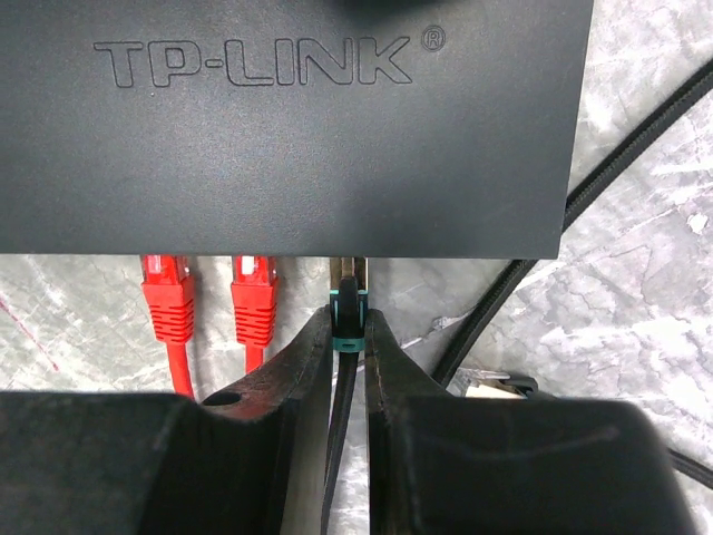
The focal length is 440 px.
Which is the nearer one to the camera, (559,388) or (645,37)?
(645,37)

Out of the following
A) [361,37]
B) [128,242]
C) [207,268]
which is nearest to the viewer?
[361,37]

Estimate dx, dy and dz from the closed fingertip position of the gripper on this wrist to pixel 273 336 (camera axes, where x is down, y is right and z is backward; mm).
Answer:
(7, -27, -8)

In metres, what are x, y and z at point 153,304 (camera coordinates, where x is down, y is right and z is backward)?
(0.012, -0.067, -0.138)

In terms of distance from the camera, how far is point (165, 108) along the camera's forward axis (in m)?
0.11

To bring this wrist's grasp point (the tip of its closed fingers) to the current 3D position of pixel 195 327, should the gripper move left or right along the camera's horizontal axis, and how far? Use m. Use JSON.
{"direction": "left", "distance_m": 0.056}

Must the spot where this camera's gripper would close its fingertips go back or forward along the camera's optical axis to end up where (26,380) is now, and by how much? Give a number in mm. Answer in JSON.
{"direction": "forward", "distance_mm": 21}

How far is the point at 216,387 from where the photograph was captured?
16.6 cm

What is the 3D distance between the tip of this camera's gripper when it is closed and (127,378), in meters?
0.09

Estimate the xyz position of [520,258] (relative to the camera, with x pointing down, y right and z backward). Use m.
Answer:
(-0.002, 0.042, -0.118)

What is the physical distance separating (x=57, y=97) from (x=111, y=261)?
0.195 ft

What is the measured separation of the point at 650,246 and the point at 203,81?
0.14 meters

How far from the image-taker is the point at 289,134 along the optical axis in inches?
4.33

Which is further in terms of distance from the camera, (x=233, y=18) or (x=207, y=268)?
(x=207, y=268)

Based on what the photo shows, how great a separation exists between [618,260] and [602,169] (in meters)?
0.03

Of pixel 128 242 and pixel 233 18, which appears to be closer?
pixel 233 18

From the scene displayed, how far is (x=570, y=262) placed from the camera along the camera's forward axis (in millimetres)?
143

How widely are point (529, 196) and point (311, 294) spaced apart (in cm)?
7.7

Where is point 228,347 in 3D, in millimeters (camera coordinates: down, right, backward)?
(30, -50, -160)

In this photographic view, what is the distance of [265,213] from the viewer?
11.7 centimetres

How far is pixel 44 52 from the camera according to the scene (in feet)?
0.35

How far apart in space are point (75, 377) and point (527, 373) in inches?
6.74

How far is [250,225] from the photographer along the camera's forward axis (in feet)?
0.39

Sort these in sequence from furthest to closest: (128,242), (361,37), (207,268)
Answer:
(207,268)
(128,242)
(361,37)

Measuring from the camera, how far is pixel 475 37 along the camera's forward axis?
101 millimetres

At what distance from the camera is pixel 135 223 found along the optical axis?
120mm

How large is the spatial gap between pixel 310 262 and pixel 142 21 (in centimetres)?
8.0
